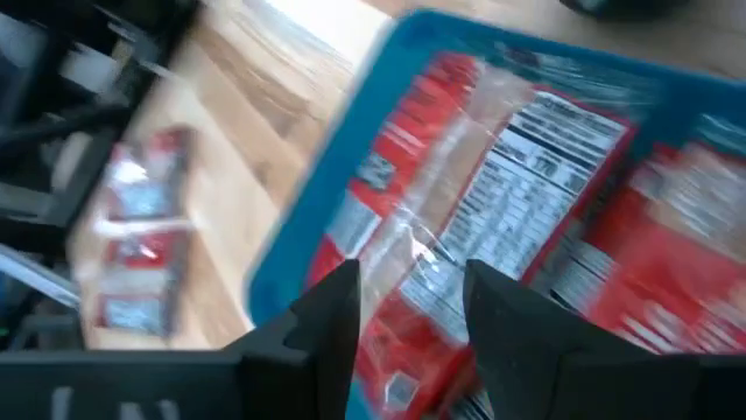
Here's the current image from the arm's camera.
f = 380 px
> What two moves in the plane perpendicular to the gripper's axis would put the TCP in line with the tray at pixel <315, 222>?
left 1.9in; down 1.4in
